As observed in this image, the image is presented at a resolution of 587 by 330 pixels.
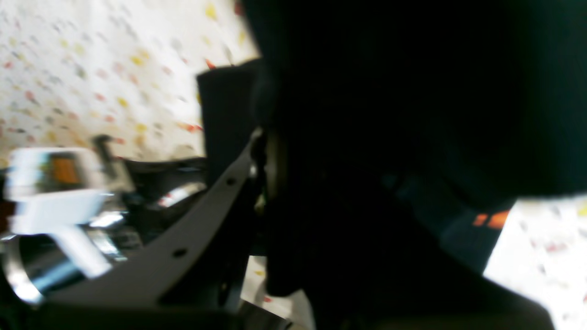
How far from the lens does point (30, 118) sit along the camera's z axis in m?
0.308

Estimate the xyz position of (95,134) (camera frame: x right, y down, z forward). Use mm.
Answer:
(-222, -34, 279)

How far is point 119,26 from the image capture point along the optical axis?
0.231 meters

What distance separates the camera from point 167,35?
0.218 meters

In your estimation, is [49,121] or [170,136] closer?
[170,136]

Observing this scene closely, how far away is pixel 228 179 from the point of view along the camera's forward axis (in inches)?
3.43

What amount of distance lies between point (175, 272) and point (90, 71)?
302 mm

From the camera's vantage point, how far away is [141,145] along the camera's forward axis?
263mm

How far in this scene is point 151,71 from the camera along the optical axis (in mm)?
233

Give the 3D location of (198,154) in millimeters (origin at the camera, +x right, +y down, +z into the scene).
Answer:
(-93, -11, 244)

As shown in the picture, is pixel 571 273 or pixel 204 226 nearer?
pixel 204 226

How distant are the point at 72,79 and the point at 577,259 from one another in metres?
0.473

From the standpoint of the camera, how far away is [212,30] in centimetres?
20.4

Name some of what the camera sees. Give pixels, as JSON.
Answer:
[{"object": "collar label", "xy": [490, 220]}, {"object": "t-shirt", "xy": [412, 115]}]

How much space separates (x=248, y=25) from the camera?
7.49 inches

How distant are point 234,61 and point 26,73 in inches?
11.00

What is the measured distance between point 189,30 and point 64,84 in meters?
0.179

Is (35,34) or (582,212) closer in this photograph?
(582,212)
